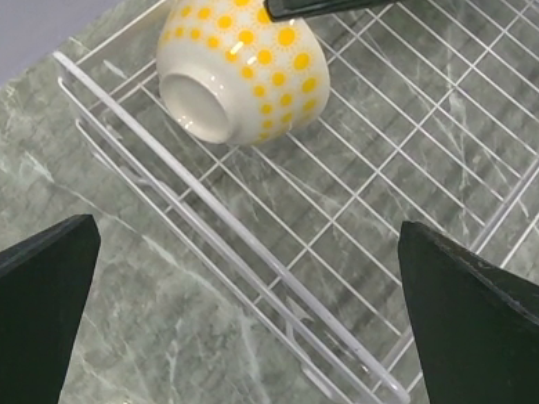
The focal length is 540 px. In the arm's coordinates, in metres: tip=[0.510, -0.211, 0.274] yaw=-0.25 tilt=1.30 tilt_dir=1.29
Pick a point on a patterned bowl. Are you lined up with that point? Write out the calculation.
Patterned bowl: pixel (243, 76)
Spot straight below the gripper: (215, 338)
Offset right in the picture ≈ 0.004 m
Offset up in the picture ≈ 0.119 m
Picture right, in the arm's axes = (cos(yaw), sin(yaw)) = (cos(-0.25), sin(-0.25)) = (0.969, -0.247)
Picture up, in the arm's axes = (-sin(yaw), cos(yaw)) = (0.247, 0.969)
Move = offset right × picture right + offset up × picture up = 0.004 × (0.969, -0.247) + 0.119 × (0.247, 0.969) = (0.033, 0.114) m
Goal = tip + move = (0.510, -0.211) + (0.033, 0.114) = (0.543, -0.097) m
Length of the move = √(0.033² + 0.114²) = 0.119 m
Lined up (within 0.02 m)? 0.119 ≥ 0.02, so no
